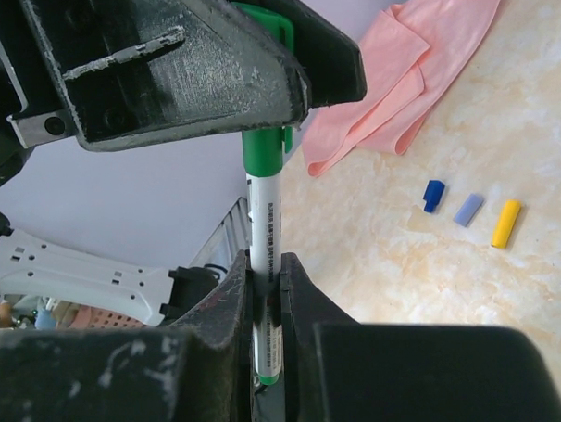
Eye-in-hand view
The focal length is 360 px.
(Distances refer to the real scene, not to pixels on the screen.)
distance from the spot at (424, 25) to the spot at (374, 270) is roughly 35.8 cm
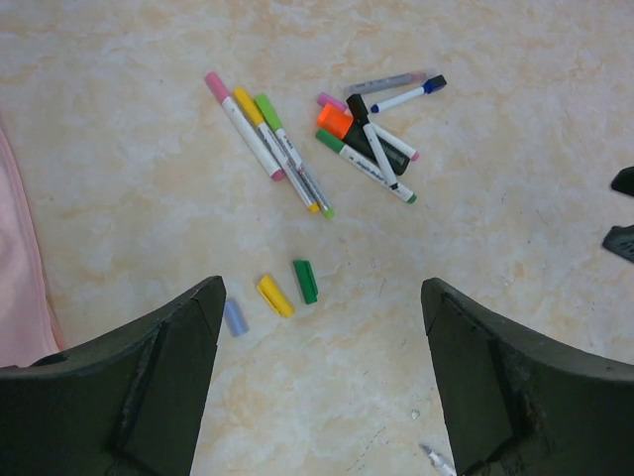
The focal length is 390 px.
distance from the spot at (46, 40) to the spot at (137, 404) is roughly 39.8 cm
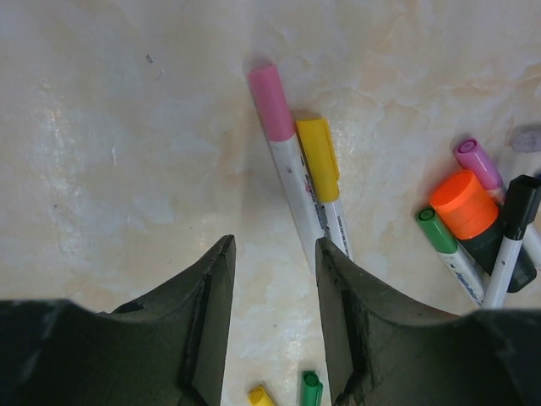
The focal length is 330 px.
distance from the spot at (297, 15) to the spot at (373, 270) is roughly 14.3 cm
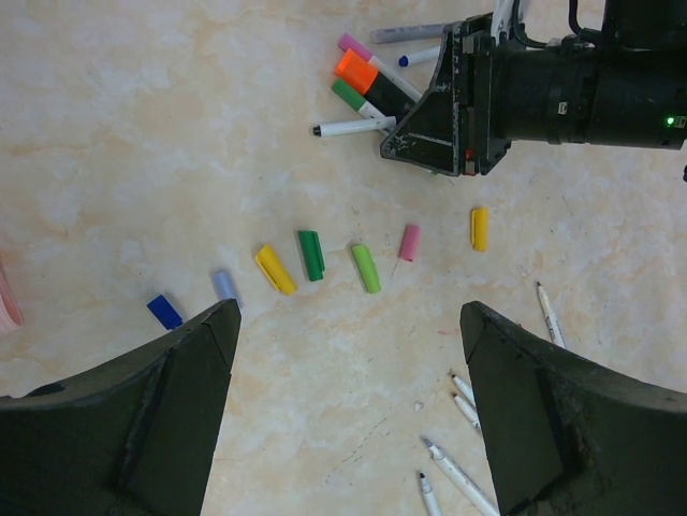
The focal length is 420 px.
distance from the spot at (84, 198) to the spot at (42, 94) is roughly 7.5 cm
